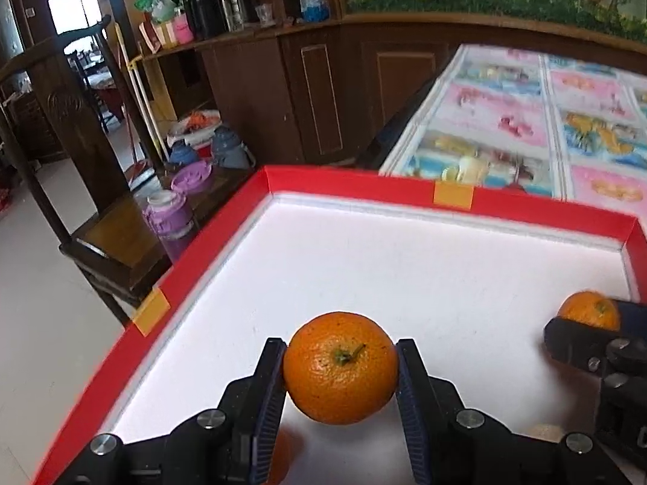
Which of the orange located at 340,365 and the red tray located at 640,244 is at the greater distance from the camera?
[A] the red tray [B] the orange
A
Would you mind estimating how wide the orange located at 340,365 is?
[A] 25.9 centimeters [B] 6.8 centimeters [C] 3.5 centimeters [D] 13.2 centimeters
C
